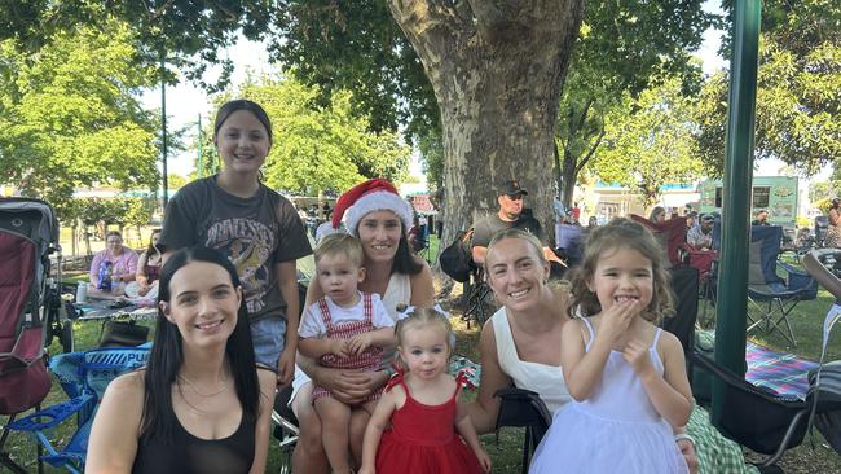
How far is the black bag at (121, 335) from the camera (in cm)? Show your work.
Opposite edges: (101, 333), (149, 333)
Real span ≈ 33.0 cm
Apparent span = 149 - 101 = 48 px
Focal length ≈ 580 px
Distance = focal length × real span / apparent span = 580 × 33.0 / 48 = 398.8 cm
